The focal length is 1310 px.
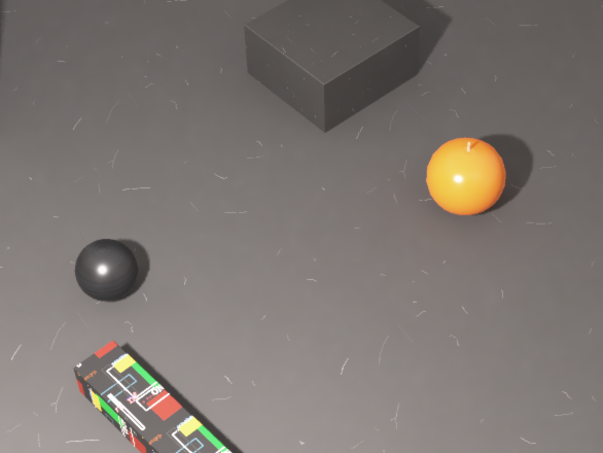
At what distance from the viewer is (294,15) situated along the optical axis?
1362mm

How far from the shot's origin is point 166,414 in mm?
1074

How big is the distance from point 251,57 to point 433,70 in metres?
0.194

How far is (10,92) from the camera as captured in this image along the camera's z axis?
1.396m

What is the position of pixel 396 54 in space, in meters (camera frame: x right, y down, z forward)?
(0.097, -0.176, 1.346)

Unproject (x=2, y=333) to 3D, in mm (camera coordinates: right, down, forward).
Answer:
(-269, 96, 1182)

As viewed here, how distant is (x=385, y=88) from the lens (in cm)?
136.8

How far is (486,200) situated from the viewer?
122.3 cm

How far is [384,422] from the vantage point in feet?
3.630

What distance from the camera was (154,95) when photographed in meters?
1.386

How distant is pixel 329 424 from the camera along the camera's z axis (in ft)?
3.631

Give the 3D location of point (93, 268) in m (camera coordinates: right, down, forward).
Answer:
(-0.184, 0.037, 1.163)

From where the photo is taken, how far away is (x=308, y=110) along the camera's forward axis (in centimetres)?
134.3

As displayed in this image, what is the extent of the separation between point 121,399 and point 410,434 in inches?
9.53

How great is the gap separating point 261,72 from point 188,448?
1.553 feet
